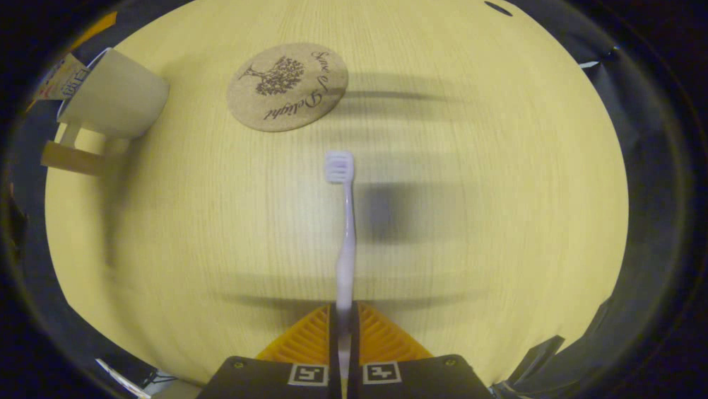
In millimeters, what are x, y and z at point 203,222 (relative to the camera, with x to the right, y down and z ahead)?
(-92, 13, 121)

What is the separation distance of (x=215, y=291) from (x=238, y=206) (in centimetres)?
6.6

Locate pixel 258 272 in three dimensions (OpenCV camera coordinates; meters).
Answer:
(-0.055, 0.047, 0.122)

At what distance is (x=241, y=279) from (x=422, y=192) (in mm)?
122

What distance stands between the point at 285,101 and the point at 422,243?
122 mm

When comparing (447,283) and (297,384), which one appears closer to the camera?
(297,384)

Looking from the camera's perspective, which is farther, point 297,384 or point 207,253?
point 207,253

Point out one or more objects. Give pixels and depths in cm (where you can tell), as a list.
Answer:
- white toothbrush (346, 225): 12.4 cm
- round cork coaster (287, 87): 12.3 cm
- white handled cup (115, 100)

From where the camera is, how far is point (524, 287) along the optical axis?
12.9cm

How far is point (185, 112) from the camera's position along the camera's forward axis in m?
0.124

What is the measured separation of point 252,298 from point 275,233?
1.96 inches

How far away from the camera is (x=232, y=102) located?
12.1 centimetres

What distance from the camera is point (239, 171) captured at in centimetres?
12.4

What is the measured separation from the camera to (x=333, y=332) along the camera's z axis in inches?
3.74

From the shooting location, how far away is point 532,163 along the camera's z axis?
5.24 inches

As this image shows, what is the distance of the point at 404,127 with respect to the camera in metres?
0.129

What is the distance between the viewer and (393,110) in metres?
0.130

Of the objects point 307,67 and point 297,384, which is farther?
point 307,67
